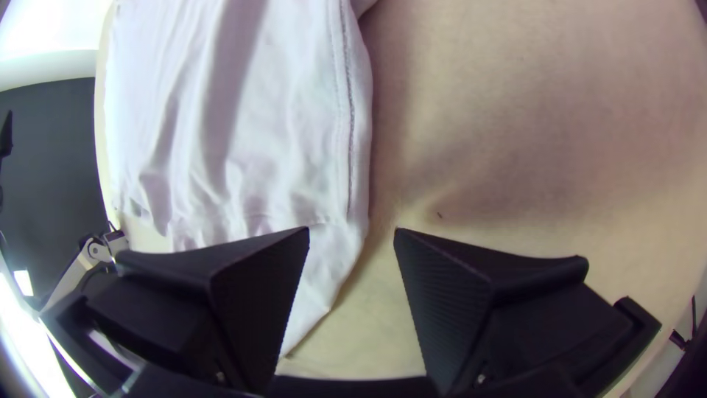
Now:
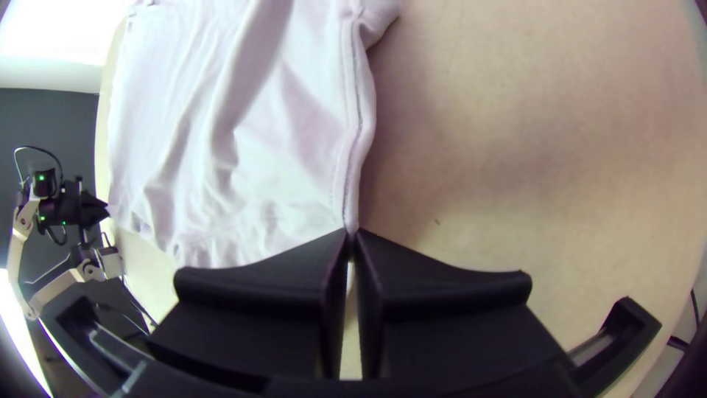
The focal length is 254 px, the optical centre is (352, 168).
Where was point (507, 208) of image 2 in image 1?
[518, 203]
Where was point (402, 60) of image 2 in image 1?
[400, 27]
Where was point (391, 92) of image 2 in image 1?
[388, 64]
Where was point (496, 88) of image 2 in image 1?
[512, 63]
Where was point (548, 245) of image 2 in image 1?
[558, 244]
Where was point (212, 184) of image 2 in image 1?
[200, 173]
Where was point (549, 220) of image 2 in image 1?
[562, 218]
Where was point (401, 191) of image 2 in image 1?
[399, 178]
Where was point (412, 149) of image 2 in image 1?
[412, 131]
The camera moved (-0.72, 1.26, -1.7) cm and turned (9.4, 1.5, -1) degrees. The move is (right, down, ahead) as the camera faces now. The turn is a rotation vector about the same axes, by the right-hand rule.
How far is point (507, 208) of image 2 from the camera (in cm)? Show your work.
Match in image 1: (518, 203)
Lens distortion: too large to triangulate
Depth by eye ≈ 11.3 cm
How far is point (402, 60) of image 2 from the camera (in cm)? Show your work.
Match in image 1: (400, 27)
Lens distortion: too large to triangulate
Depth by eye ≈ 13.2 cm
